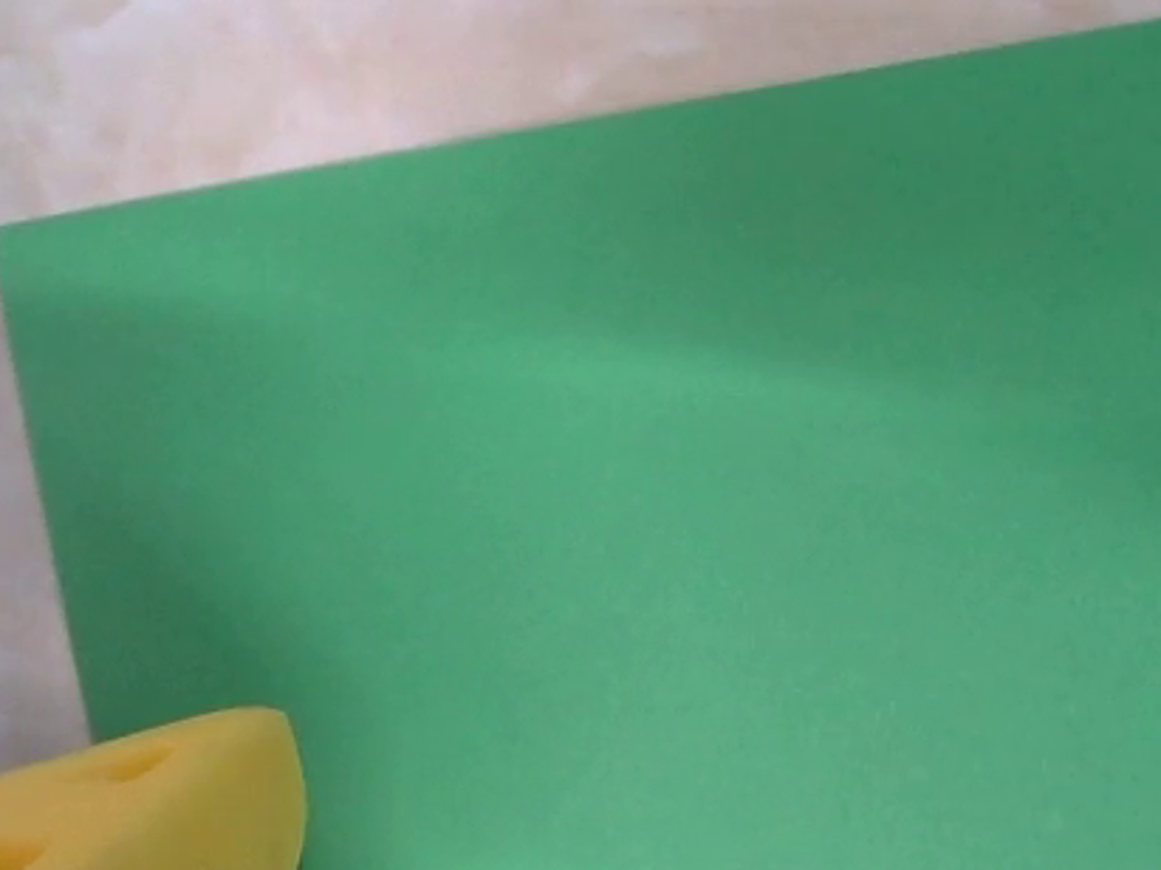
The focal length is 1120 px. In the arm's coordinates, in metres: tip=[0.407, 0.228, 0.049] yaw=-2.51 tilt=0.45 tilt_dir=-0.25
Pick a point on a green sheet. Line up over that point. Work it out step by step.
Green sheet: pixel (741, 515)
Going straight down, the gripper lands at: (833, 611)
Gap right in the picture ≈ -0.010 m
Gap up in the picture ≈ 0.011 m
Picture right, in the arm's axes = (cos(yaw), sin(yaw)) = (cos(-2.51), sin(-2.51)) = (-0.807, -0.590)
Picture up, in the arm's axes = (-sin(yaw), cos(yaw)) = (0.590, -0.807)
Move = gap right × picture right + gap up × picture up = -0.010 × (-0.807, -0.590) + 0.011 × (0.590, -0.807) = (0.015, -0.003) m
Goal = tip + move = (0.407, 0.228) + (0.015, -0.003) = (0.422, 0.225) m
Distance to move = √(0.015² + (-0.003)²) = 0.015 m
Lined up before moving (within 0.02 m)? 0.015 < 0.02, so yes
